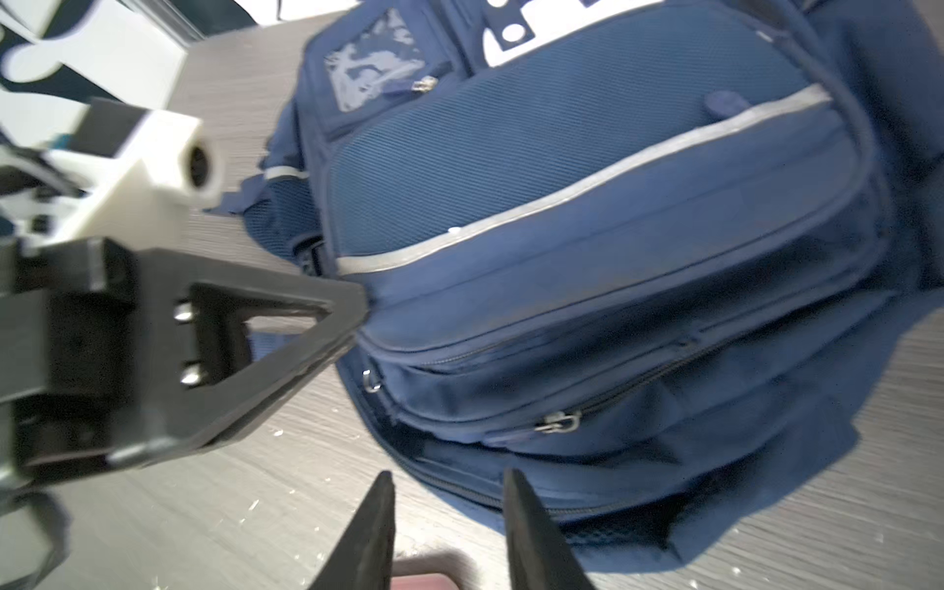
<question>Of the gripper's left or right sides in the wrist camera view, which one has the white reflective strip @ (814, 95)?</question>
<answer>right</answer>
<question>With columns numbered from the right edge, is the column shift that would bring the bag @ (631, 224) to the centre negative or positive?</question>
<answer>positive</answer>
<question>If the camera rolled a full turn around its lens axis, which side of the image would the bag @ (631, 224) be on, right or left?</question>
<answer>right</answer>
<question>If you had to nudge the white reflective strip out of the gripper's reach, which direction, right or left, in the camera frame would you nudge it?</question>
<answer>right</answer>
